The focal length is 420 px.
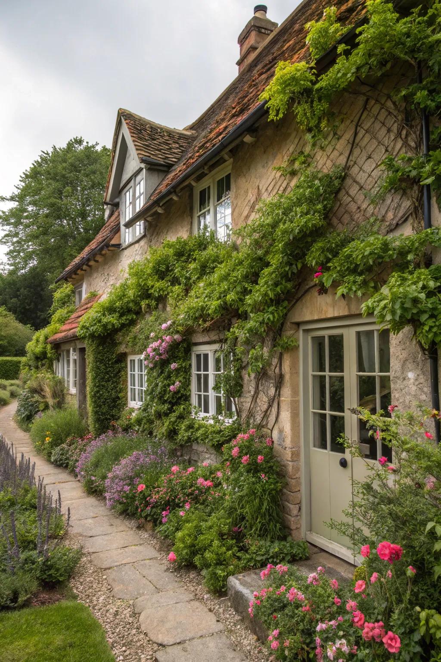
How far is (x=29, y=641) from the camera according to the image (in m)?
3.30

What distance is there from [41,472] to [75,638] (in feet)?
21.0

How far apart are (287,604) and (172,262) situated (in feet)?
19.4

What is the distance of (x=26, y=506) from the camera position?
5719 millimetres

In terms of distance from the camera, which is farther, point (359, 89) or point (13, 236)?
point (13, 236)

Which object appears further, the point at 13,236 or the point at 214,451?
the point at 13,236

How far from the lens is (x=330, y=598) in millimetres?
3021

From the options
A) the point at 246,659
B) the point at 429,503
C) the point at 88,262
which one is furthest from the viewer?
the point at 88,262

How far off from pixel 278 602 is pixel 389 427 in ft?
5.25

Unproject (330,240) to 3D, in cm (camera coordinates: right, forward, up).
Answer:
(112, 434, 92)

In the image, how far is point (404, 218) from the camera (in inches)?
149

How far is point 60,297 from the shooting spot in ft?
57.3

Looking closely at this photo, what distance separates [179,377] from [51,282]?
31556 millimetres

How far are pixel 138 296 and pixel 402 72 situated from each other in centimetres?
627

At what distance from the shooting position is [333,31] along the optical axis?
166 inches

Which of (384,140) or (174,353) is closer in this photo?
(384,140)

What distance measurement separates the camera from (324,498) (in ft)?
15.2

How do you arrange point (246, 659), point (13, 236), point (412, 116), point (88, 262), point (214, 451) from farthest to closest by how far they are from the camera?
point (13, 236) > point (88, 262) > point (214, 451) > point (412, 116) > point (246, 659)

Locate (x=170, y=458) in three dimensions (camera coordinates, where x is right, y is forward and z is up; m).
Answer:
(-0.86, 7.29, -2.19)

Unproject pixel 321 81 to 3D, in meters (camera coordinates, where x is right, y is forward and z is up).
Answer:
(1.02, 4.28, 2.52)

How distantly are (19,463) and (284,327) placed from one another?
4.65m

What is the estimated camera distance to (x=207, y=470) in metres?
5.93

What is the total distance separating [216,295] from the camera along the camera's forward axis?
591cm
